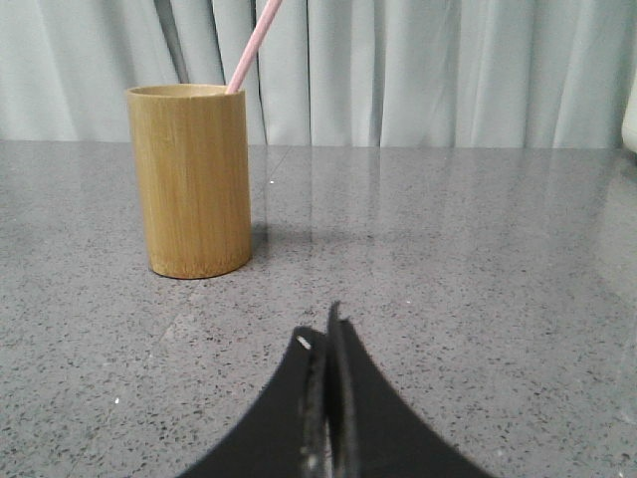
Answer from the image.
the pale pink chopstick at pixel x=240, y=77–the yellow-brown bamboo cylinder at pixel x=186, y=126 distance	53 mm
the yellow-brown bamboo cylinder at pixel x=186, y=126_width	76 mm
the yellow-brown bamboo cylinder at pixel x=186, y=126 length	149 mm
